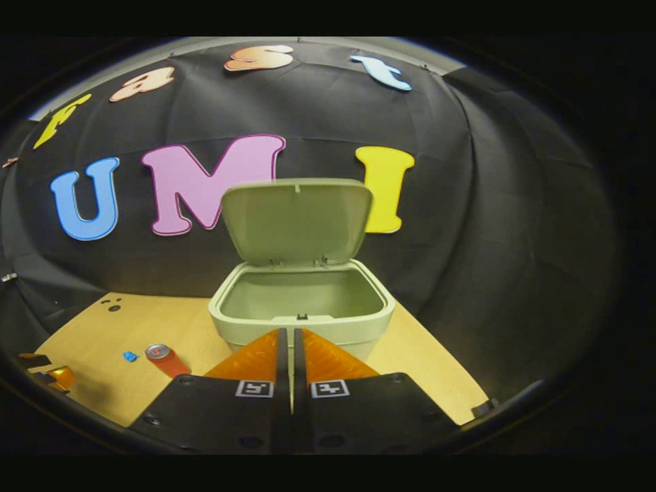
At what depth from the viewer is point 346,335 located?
0.599 ft

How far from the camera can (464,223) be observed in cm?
68.7

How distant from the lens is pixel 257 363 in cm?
9.0

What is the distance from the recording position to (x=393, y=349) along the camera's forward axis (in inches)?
17.56

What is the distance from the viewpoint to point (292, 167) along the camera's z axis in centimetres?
47.9

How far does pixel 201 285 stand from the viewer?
2.018 ft

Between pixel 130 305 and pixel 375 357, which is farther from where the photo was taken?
pixel 130 305

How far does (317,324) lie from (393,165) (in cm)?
52.0

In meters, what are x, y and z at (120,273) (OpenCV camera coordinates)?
(-0.711, 0.107, 0.482)

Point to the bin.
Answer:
(302, 311)

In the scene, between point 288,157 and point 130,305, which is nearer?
point 288,157

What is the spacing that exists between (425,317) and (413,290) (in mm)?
215

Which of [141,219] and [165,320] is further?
[165,320]

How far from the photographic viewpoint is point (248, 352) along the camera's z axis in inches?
4.03

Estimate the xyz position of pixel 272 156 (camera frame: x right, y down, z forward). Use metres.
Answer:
(-0.121, -0.238, 0.452)

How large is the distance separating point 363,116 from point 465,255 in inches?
25.25

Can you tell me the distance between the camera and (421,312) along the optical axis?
34.32 inches

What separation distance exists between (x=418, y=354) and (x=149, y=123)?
93.3 cm
